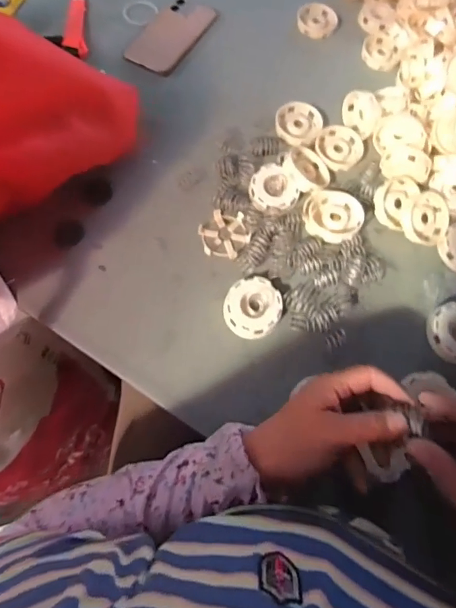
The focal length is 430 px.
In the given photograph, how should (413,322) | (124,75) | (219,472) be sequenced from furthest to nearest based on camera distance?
(124,75)
(413,322)
(219,472)

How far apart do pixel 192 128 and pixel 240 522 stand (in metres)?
0.470

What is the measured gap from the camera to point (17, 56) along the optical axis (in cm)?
37.7

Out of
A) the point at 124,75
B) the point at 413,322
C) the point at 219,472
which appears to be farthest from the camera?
the point at 124,75

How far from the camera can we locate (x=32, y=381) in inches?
27.19

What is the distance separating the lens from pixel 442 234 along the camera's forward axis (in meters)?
0.539

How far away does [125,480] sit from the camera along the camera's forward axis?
0.426 m

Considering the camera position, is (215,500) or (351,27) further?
(351,27)

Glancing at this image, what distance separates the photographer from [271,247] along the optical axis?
1.750 ft

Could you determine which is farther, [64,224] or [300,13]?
[300,13]

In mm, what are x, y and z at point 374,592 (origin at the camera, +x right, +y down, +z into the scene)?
(105, 194, 343)

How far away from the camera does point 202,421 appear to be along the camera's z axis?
49.3cm

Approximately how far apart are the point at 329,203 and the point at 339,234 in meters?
0.056

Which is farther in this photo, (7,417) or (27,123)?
(7,417)

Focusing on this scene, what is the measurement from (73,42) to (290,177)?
0.399 meters

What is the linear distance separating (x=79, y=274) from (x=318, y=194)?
0.310m

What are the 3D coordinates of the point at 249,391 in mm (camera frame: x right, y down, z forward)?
(26, 87, 494)

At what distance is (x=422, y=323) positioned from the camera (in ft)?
1.707

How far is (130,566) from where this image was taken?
1.108 ft

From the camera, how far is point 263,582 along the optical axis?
313mm

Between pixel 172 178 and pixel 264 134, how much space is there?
147 mm

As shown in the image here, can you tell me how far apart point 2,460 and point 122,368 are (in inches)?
12.73

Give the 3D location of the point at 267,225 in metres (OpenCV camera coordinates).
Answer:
(0.050, -0.102, 0.538)
